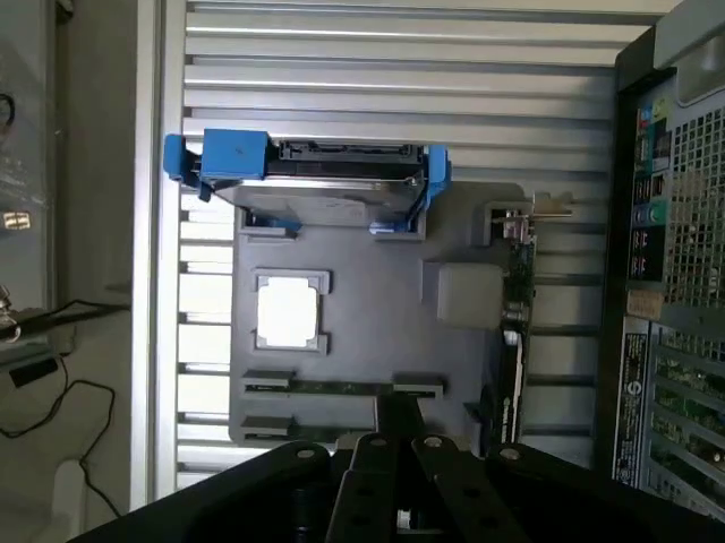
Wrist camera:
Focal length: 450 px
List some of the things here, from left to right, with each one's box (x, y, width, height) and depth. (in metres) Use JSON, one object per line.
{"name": "black cable", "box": [0, 357, 121, 161], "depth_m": 1.199}
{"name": "black cable", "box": [0, 299, 130, 42], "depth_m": 0.464}
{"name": "white power strip", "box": [32, 460, 55, 83], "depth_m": 1.182}
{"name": "gray plastic tray", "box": [230, 182, 292, 264], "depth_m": 0.336}
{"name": "black cable", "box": [406, 175, 23, 51], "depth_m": 0.239}
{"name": "gray plastic block", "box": [437, 262, 67, 67], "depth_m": 0.200}

